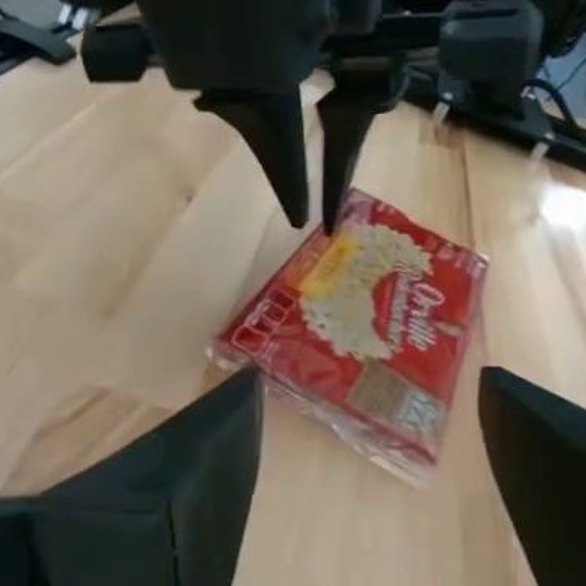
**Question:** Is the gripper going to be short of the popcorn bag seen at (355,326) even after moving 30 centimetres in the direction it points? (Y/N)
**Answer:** N

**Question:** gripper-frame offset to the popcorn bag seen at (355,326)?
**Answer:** right: 0.4 centimetres, down: 5.0 centimetres, forward: 14.4 centimetres

